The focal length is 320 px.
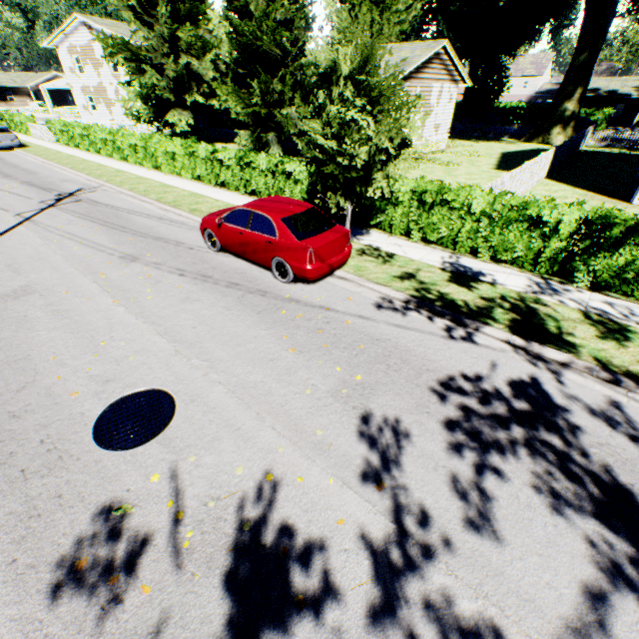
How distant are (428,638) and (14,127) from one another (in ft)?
173

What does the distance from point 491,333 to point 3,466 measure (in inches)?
322

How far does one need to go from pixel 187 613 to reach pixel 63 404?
146 inches

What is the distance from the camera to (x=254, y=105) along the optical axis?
21.0m

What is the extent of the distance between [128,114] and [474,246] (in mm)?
28445

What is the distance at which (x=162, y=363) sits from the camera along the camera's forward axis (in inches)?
228

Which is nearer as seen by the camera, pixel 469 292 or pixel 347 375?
pixel 347 375

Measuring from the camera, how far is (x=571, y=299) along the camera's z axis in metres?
7.50

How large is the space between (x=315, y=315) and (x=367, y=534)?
14.3 ft

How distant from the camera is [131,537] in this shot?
3551 mm

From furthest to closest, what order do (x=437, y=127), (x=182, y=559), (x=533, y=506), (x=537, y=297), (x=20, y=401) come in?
(x=437, y=127), (x=537, y=297), (x=20, y=401), (x=533, y=506), (x=182, y=559)

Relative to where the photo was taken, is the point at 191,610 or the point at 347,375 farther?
the point at 347,375

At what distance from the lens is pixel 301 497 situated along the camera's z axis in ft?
12.8

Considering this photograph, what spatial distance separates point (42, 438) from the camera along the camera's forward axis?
4551 mm

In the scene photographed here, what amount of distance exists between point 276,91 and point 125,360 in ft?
65.5

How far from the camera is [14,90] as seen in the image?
62438mm

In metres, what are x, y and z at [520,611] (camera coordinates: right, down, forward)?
(1.92, 2.78, 3.04)

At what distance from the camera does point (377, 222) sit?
11.5 meters

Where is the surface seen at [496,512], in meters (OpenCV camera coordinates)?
(2.09, 2.28, 3.77)

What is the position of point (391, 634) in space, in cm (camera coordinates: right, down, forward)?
(66, 287, 291)

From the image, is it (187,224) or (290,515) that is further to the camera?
(187,224)

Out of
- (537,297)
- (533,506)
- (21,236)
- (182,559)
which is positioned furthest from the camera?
(21,236)

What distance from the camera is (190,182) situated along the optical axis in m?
16.9
